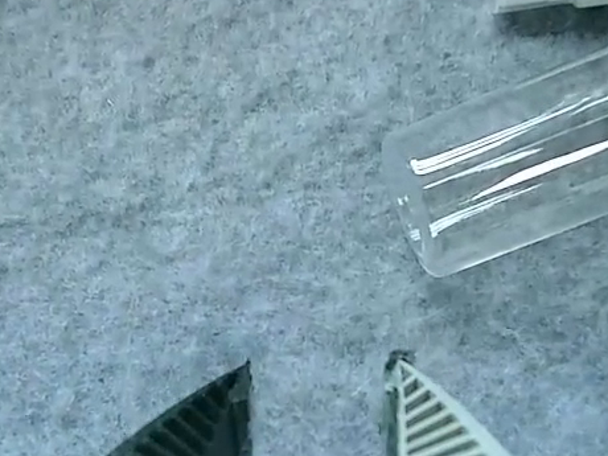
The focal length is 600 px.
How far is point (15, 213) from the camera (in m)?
0.21
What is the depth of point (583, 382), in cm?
17.3
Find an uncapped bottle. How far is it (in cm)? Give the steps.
Pixel: (547, 180)
Opposite edges: (529, 79), (581, 223)
Size in pixels = sqrt((581 - 529)^2 + (223 - 79)^2) = 153 px
True size: about 4.8 cm
Distance from the camera = focal length * true size / size in pixels = 600 * 4.8 / 153 = 18.8 cm
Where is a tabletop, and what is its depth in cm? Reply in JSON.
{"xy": [45, 180], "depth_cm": 20.9}
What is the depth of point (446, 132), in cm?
18.9
